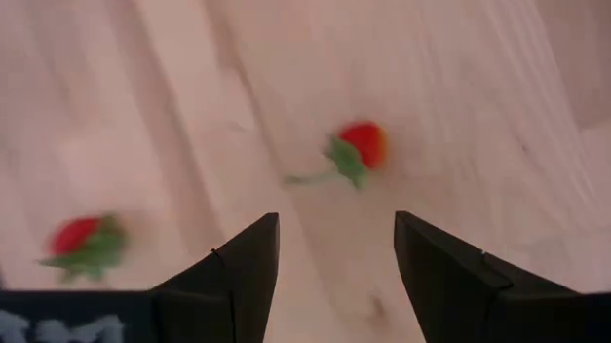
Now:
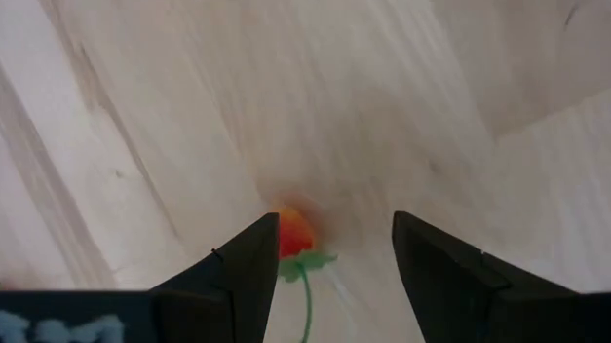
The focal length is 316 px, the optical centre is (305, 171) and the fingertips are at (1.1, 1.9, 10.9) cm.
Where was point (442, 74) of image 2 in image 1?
[541, 68]
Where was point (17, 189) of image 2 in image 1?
[140, 135]
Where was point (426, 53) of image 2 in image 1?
[529, 48]
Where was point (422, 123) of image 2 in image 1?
[518, 108]
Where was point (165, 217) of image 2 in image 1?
[275, 168]
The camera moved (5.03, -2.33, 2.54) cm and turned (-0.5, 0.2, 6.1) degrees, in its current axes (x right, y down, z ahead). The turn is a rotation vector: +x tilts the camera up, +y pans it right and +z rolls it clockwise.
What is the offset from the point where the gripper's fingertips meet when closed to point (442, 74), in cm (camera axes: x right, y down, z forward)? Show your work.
Same point in image 1: (541, 68)
Lens distortion: small
Without the rotation = (541, 68) rotated by (0.5, -0.2, -6.1) degrees = (528, 41)
Disparity in x = 528 - 442 = 86 px
Pixels from centre = 528 - 305 = 223 px
Depth = (focal length * move right - pixels from centre * move ahead) / disparity = (316 * 5.03 - 223 * 2.54) / 86 = (1589.48 - 566.42) / 86 = 1023.06 / 86 = 11.9 cm
Right of the camera = (x - centre x) * depth / focal length = (442 - 305) * 11.9 / 316 = 5.2 cm
Down from the camera = (y - centre y) * depth / focal length = (74 - 171) * 11.9 / 316 = -3.7 cm
Offset = (right, down, depth) - fingertips = (5.2, -3.7, 11.9) - (1.1, 1.9, 10.9) = (4.1, -5.6, 1.0) cm
If I closed now, would that point be between the fingertips? no
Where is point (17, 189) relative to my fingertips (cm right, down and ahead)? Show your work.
Same point in image 1: (140, 135)
Lens distortion: small
Without the rotation = (140, 135) rotated by (0.5, -0.2, -6.1) degrees = (135, 150)
Disparity in x = 135 - 17 = 118 px
Pixels from centre = 135 - 305 = -170 px
Depth = (focal length * move right - pixels from centre * move ahead) / disparity = (316 * 5.03 - (-170) * 2.54) / 118 = (1589.48 - (-431.8)) / 118 = 2021.28 / 118 = 17.1 cm
Right of the camera ~ -15.8 cm
Down from the camera ~ 1.0 cm
Offset = (right, down, depth) - fingertips = (-15.8, 1.0, 17.1) - (1.1, 1.9, 10.9) = (-16.9, -0.9, 6.2) cm
If I closed now, would that point be between the fingertips? no
